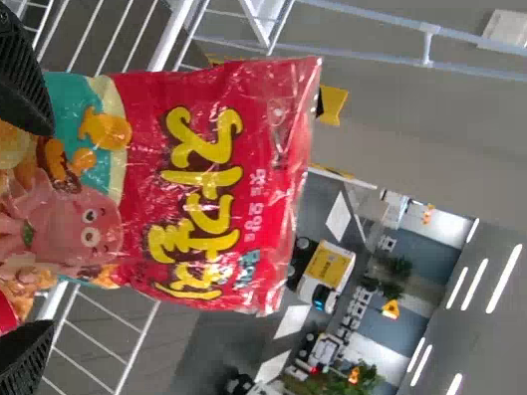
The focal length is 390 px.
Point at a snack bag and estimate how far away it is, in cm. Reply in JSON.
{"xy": [162, 188], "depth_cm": 20.9}
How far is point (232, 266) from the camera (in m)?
0.239
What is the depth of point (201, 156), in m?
0.210
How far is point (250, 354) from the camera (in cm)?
495.1
